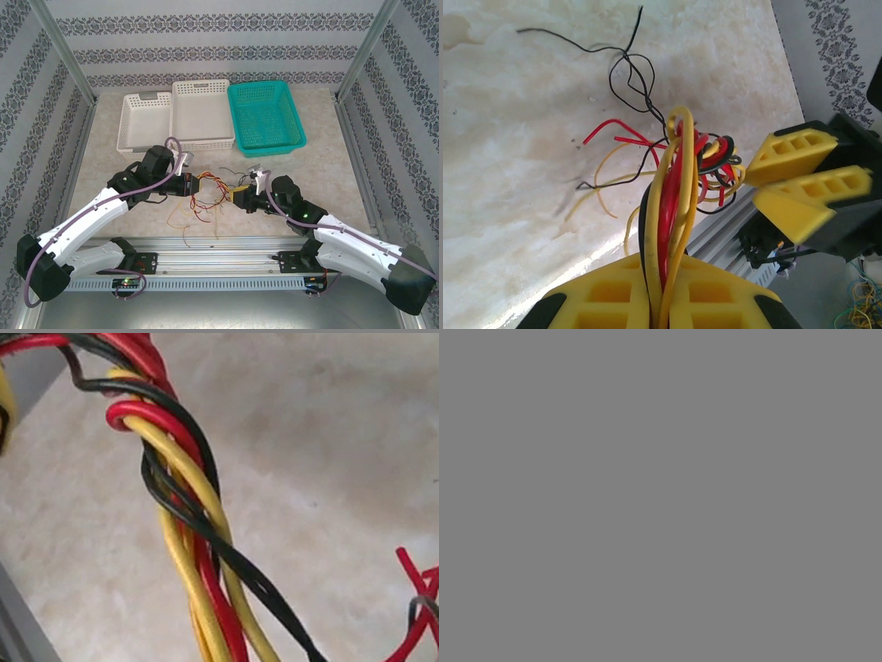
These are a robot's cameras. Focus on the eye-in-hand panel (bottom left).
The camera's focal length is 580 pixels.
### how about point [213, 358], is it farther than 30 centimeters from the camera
yes

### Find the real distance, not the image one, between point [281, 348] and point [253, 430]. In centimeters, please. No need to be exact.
8 centimeters

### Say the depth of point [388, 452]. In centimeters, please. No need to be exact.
32 centimeters

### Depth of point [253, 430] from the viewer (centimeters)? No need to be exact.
40 centimeters

